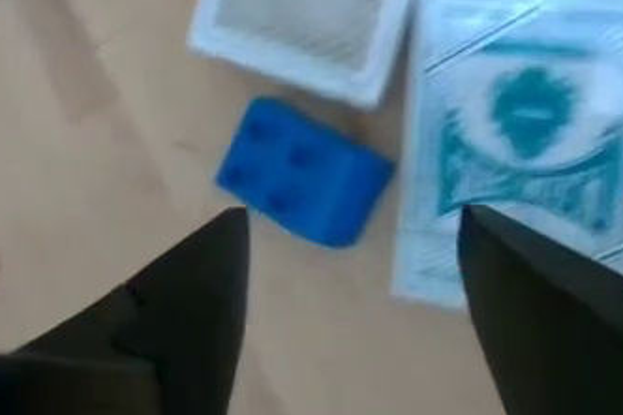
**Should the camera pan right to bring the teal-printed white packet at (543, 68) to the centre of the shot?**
yes

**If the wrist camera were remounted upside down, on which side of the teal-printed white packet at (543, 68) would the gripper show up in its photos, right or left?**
right

